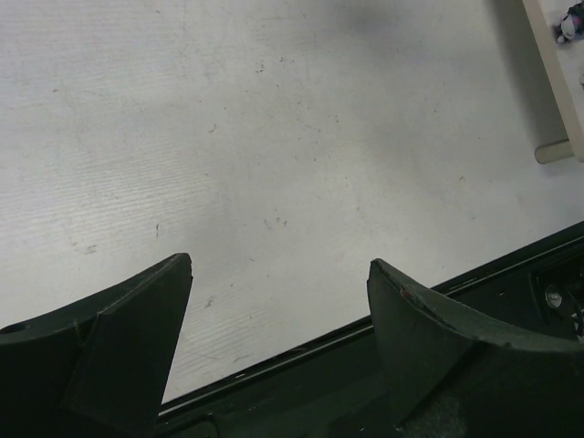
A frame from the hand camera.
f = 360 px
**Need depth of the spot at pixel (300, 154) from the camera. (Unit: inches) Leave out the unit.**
14

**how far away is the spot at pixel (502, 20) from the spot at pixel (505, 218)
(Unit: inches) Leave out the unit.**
10

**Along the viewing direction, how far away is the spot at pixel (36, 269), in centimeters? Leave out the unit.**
27

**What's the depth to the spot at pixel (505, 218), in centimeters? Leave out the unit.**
44

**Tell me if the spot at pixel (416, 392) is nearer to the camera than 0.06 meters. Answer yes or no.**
No.

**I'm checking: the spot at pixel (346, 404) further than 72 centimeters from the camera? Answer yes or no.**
No.

